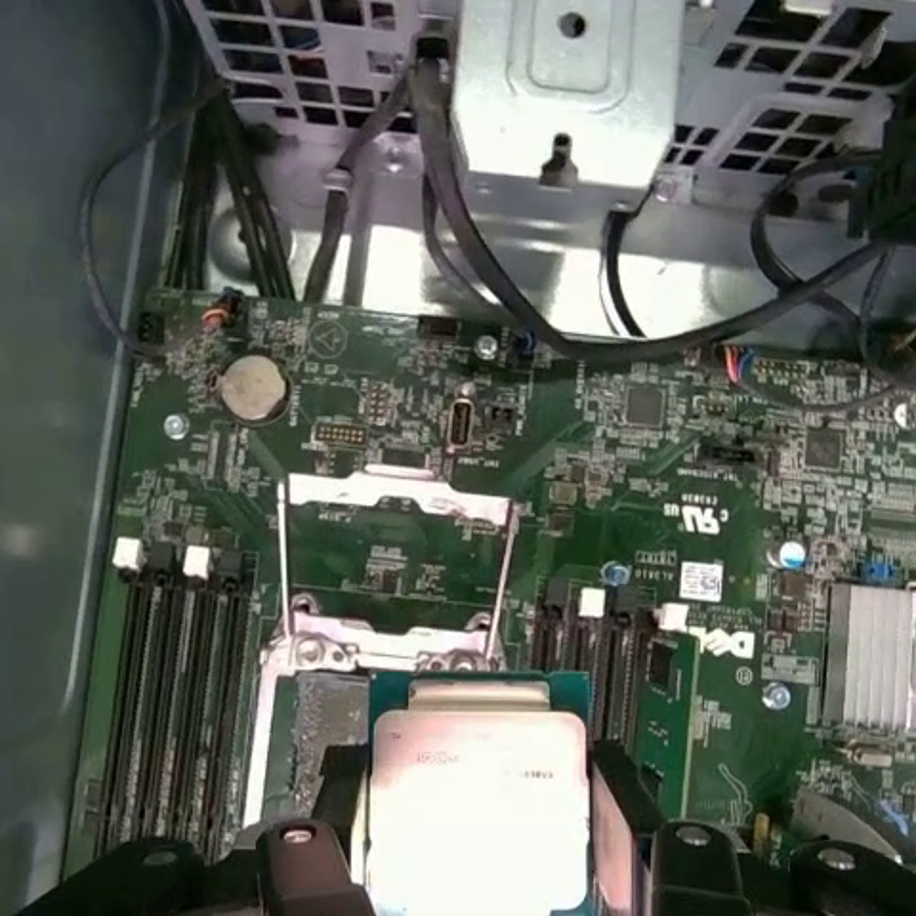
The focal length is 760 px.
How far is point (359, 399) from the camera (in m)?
0.240
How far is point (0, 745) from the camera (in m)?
0.190
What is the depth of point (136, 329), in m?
0.238
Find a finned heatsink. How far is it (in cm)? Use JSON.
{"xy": [915, 661], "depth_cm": 22.5}
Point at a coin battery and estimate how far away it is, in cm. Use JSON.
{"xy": [250, 388], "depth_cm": 23.3}
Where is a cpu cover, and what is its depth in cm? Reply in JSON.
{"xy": [357, 491], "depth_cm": 23.6}
